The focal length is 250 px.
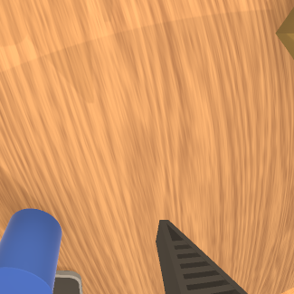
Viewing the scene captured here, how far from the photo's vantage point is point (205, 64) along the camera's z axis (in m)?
0.15

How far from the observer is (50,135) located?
149mm

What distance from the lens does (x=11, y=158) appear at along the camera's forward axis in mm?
149

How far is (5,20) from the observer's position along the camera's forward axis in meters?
0.12

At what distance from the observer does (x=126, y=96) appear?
0.15 m

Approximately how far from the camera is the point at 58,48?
13.1 centimetres

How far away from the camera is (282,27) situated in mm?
147

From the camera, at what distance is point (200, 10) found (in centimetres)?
13.9

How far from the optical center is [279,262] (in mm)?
249

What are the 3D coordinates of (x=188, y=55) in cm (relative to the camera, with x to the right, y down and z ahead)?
(2.7, -5.6, 14.8)

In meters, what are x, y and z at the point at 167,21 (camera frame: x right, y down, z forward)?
(0.015, -0.074, 0.138)

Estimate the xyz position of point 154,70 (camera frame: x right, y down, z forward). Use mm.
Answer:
(5, -46, 147)
